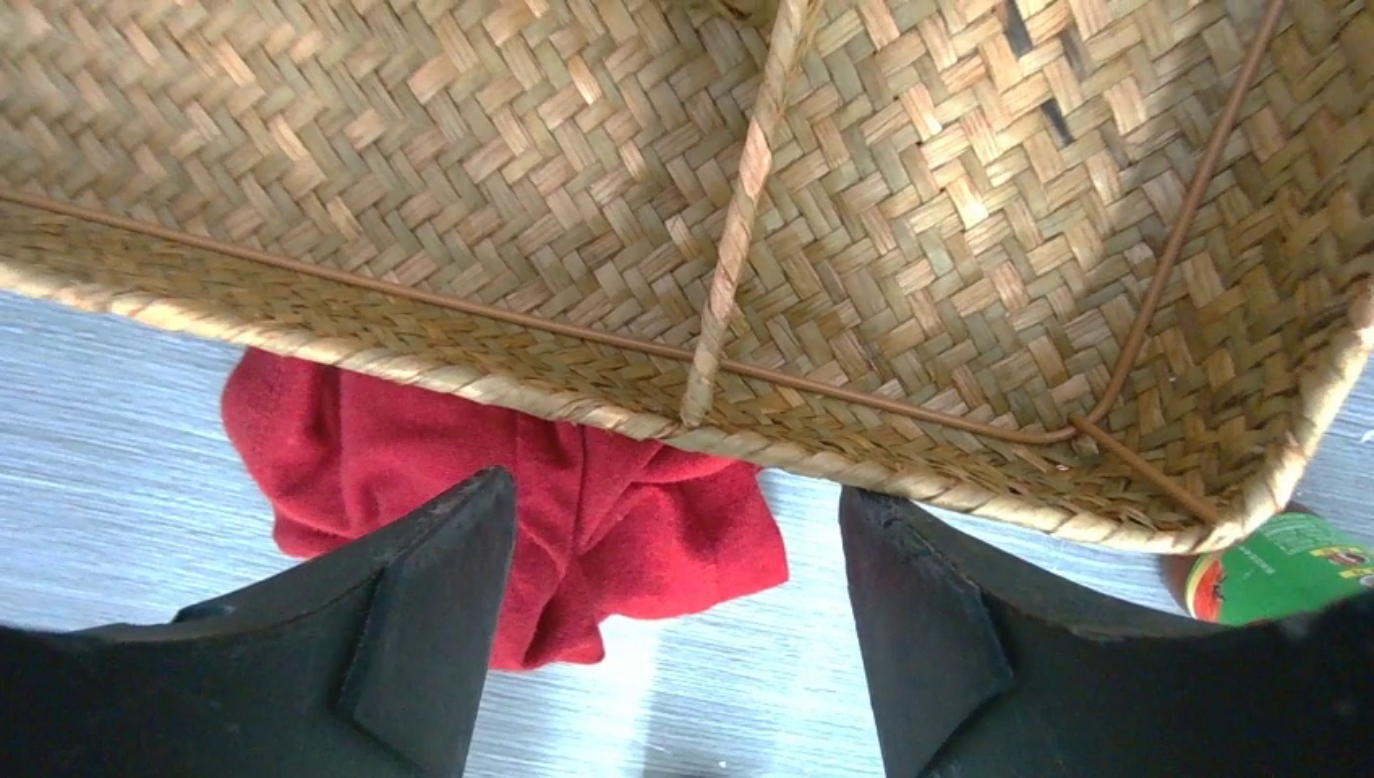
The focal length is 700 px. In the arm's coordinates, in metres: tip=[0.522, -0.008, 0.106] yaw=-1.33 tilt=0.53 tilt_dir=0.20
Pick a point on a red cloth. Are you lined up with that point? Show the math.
Red cloth: at (535, 503)
Going straight down, the gripper lands at: (673, 409)
Gap right in the image ≈ -0.034 m
Gap up in the image ≈ -0.016 m
Image right, in the arm's axes = (cos(yaw), sin(yaw)) = (cos(-1.33), sin(-1.33)) = (0.238, -0.971)
Image up, in the arm's axes = (-sin(yaw), cos(yaw)) = (0.971, 0.238)
Move = gap right * image right + gap up * image up = -0.034 * (0.238, -0.971) + (-0.016) * (0.971, 0.238) = (-0.024, 0.029) m
Goal = tip + move = (0.522, -0.008) + (-0.024, 0.029) = (0.498, 0.021) m
Length of the move = sqrt((-0.024)^2 + 0.029^2) = 0.038 m
Lined up (within 0.02 m)? 0.038 >= 0.02, so no
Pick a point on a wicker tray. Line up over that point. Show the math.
Wicker tray: at (908, 211)
Going straight down, the gripper lands at: (673, 409)
Gap right in the image ≈ 0.056 m
Gap up in the image ≈ 0.052 m
Image right, in the arm's axes = (cos(yaw), sin(yaw)) = (cos(-1.33), sin(-1.33)) = (0.238, -0.971)
Image up, in the arm's axes = (-sin(yaw), cos(yaw)) = (0.971, 0.238)
Move = gap right * image right + gap up * image up = 0.056 * (0.238, -0.971) + 0.052 * (0.971, 0.238) = (0.064, -0.042) m
Goal = tip + move = (0.522, -0.008) + (0.064, -0.042) = (0.586, -0.050) m
Length of the move = sqrt(0.064^2 + (-0.042)^2) = 0.077 m
Lined up before the move (within 0.02 m)? 0.077 >= 0.02, so no
